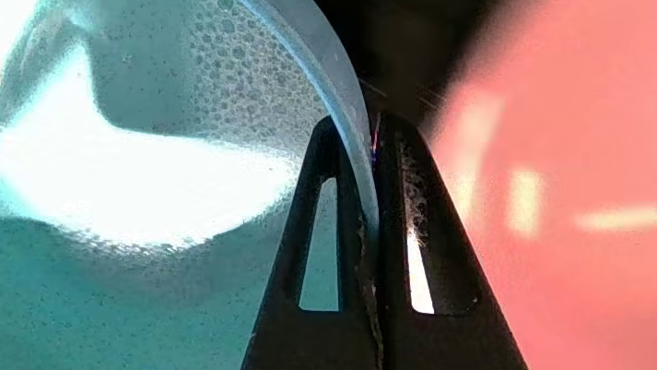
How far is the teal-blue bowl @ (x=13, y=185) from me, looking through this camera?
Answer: Estimated at 172 mm.
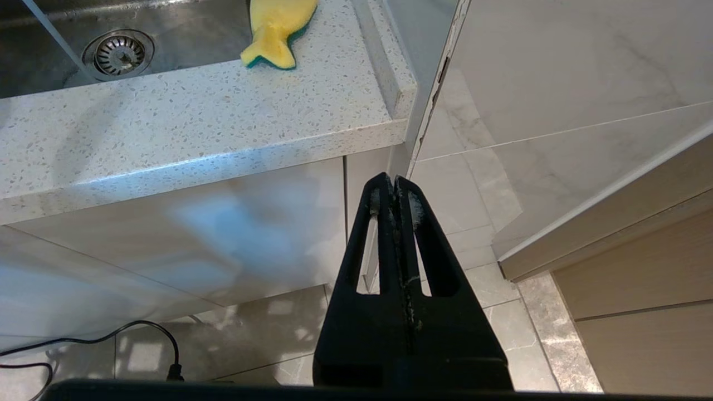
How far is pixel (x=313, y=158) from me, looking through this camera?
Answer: Estimated at 315 mm.
